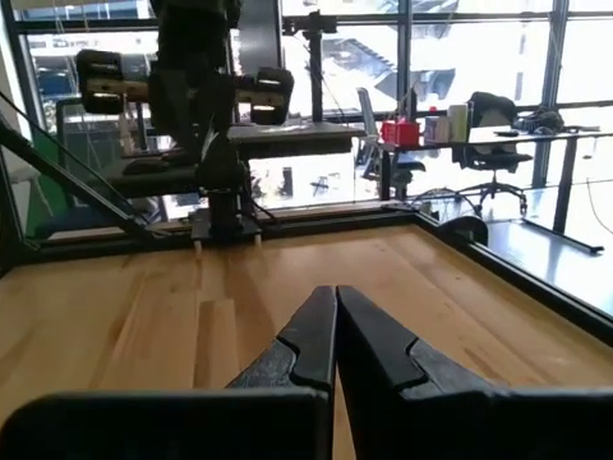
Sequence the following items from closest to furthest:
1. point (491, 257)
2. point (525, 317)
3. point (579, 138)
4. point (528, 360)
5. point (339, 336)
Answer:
point (339, 336) < point (528, 360) < point (525, 317) < point (491, 257) < point (579, 138)

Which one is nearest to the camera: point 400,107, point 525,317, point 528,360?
point 528,360

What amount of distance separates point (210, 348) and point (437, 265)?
1.183 feet

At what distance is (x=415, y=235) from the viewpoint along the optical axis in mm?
756

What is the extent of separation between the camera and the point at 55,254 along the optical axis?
701 millimetres

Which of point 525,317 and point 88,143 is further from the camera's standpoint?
point 88,143

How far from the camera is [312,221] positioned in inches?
32.13

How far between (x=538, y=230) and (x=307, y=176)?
6.139 ft

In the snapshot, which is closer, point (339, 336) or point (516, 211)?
point (339, 336)

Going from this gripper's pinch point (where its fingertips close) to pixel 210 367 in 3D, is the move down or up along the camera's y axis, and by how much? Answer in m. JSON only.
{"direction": "down", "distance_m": 0.117}

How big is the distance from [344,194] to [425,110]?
1.139 m

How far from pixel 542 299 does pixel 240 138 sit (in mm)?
837

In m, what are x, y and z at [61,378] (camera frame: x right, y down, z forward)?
(-0.239, 0.146, 0.396)

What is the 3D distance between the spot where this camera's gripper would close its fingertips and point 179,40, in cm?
32.0

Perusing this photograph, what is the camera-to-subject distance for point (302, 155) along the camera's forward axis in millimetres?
1191

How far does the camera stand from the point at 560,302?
0.475 m

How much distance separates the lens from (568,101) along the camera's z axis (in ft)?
12.694

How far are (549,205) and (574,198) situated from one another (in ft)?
0.654

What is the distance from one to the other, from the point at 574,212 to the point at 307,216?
3450 mm

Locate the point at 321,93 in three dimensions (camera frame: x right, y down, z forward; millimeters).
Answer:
(58, -539, 1634)

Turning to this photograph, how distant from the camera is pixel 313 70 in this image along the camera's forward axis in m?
1.587

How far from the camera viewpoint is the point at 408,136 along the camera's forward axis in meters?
2.443

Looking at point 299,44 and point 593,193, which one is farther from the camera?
point 593,193

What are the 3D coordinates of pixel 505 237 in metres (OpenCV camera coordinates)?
(1.509, 0.053, 3.152)

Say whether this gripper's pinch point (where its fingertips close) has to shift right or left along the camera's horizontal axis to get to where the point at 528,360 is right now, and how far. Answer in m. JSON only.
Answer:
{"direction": "right", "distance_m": 0.203}

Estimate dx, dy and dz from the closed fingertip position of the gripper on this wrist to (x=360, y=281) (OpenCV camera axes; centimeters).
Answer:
(6.7, 5.4, 47.2)

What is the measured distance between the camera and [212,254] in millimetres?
706
